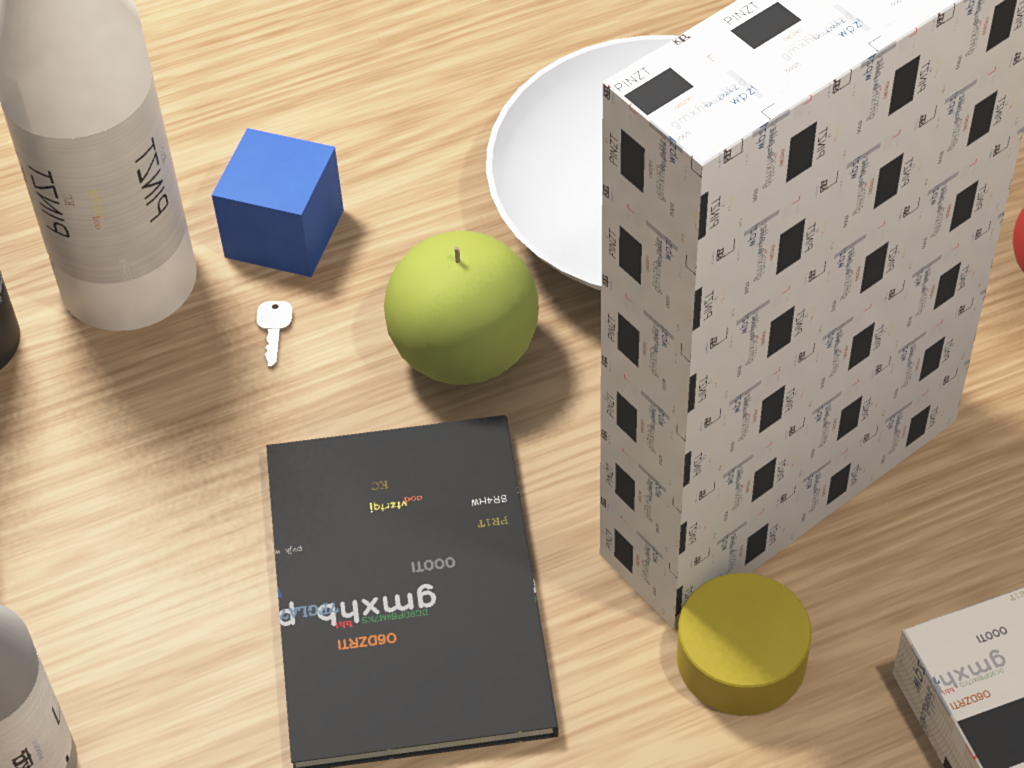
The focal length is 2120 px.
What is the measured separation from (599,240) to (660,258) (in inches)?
13.55

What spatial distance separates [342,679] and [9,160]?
0.41 metres

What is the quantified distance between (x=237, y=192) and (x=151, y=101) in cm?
9.8

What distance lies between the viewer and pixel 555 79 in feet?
3.96

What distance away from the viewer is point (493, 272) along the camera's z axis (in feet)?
3.53

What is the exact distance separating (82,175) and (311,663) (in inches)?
10.53

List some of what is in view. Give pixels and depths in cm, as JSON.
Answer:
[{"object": "box", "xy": [791, 266], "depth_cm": 86.5}, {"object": "cube", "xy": [278, 202], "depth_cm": 113.6}]

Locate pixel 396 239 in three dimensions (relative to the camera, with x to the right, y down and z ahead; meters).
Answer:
(-0.064, -0.081, 1.186)

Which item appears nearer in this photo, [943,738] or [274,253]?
[943,738]

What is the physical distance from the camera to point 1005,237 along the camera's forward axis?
1.17 m

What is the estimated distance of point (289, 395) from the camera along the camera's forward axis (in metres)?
1.12

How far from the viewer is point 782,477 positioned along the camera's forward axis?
997mm

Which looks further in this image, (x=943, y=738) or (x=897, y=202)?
(x=943, y=738)

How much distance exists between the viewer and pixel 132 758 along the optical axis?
3.269ft

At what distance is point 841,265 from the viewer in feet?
2.93

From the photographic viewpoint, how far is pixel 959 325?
1020 mm

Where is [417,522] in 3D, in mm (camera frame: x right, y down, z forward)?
(-47, 69, 1059)

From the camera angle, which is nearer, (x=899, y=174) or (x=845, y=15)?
(x=845, y=15)
